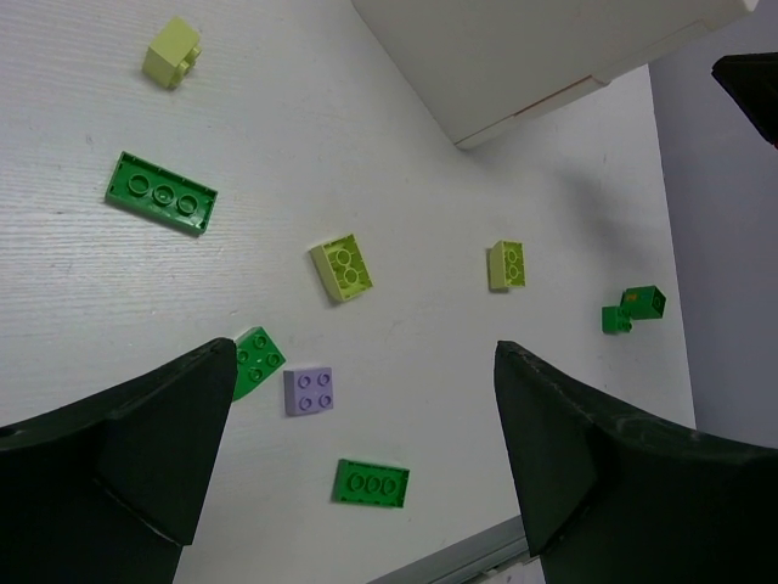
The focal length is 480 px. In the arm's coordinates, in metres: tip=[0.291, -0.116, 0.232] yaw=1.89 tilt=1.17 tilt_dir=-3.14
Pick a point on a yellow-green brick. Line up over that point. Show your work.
Yellow-green brick: pixel (174, 51)
Spot straight below the gripper: (188, 367)
Gap right in the image ≈ -0.033 m
Gap up in the image ≈ 0.202 m
Image right, in the arm's axes = (cos(yaw), sin(yaw)) = (cos(1.89), sin(1.89)) = (-0.314, 0.949)
Image up, in the arm's axes = (-sin(yaw), cos(yaw)) = (-0.949, -0.314)
Move = gap right × image right + gap up × image up = -0.033 × (-0.314, 0.949) + 0.202 × (-0.949, -0.314) = (-0.181, -0.095) m
New position = tip + move = (0.291, -0.116) + (-0.181, -0.095) = (0.110, -0.211) m
Length of the move = √((-0.181)² + (-0.095)²) = 0.204 m
Lined up before the move (within 0.02 m)? 0.204 ≥ 0.02, so no
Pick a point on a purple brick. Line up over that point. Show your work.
Purple brick: pixel (306, 386)
Spot straight below the gripper: (188, 367)
Gap right in the image ≈ 0.078 m
Gap up in the image ≈ -0.012 m
Image right, in the arm's axes = (cos(yaw), sin(yaw)) = (cos(1.89), sin(1.89)) = (-0.314, 0.949)
Image up, in the arm's axes = (-sin(yaw), cos(yaw)) = (-0.949, -0.314)
Move = gap right × image right + gap up × image up = 0.078 × (-0.314, 0.949) + (-0.012) × (-0.949, -0.314) = (-0.013, 0.078) m
New position = tip + move = (0.291, -0.116) + (-0.013, 0.078) = (0.278, -0.038) m
Length of the move = √((-0.013)² + 0.078²) = 0.079 m
Lined up before the move (within 0.02 m)? 0.079 ≥ 0.02, so no
